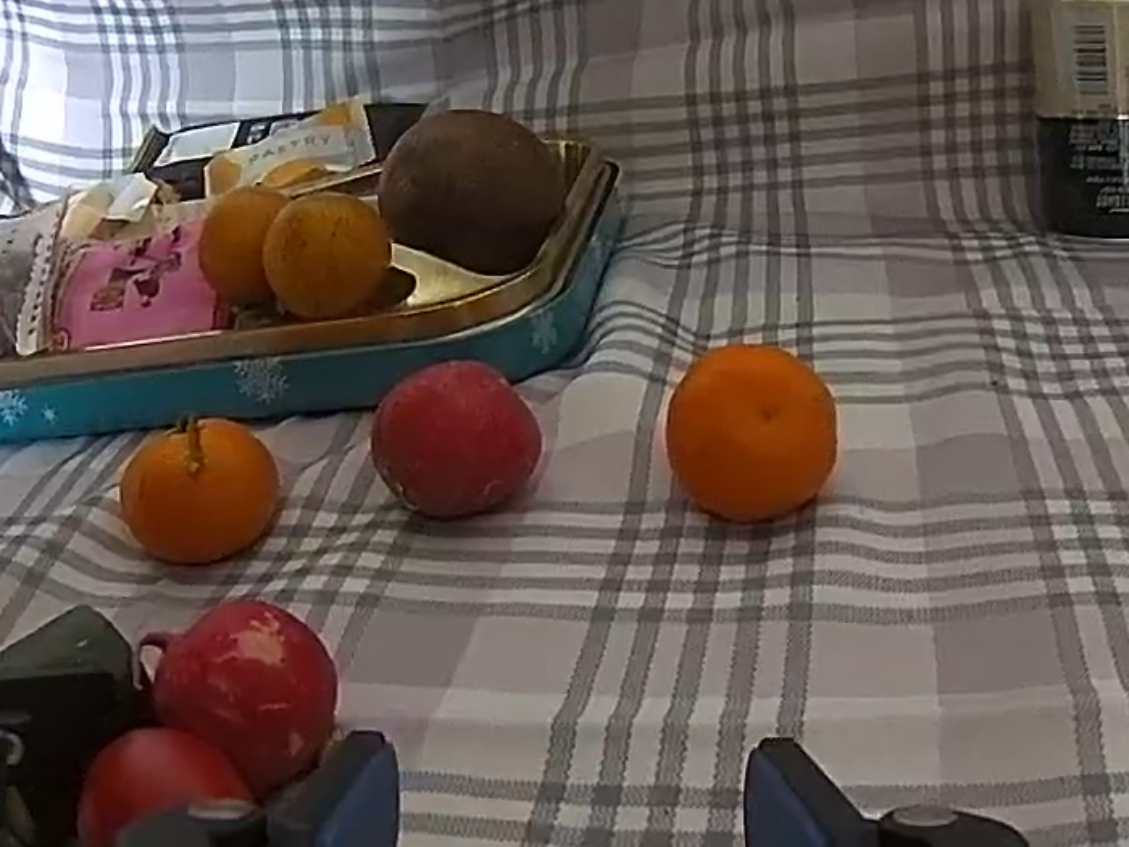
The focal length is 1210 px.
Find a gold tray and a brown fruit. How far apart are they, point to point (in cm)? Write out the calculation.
Gold tray: at (428, 299), depth: about 35.6 cm
Brown fruit: at (471, 191), depth: about 38.4 cm
Difference in the image plane: about 4.1 cm
Depth difference = 38.4 - 35.6 = 2.8 cm
Distance = sqrt(difference in the image plane^2 + depth difference^2) = sqrt(4.1^2 + 2.8^2) = 5.0 cm
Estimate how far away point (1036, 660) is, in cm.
22.8
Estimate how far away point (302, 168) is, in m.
0.490
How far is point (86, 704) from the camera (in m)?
0.212
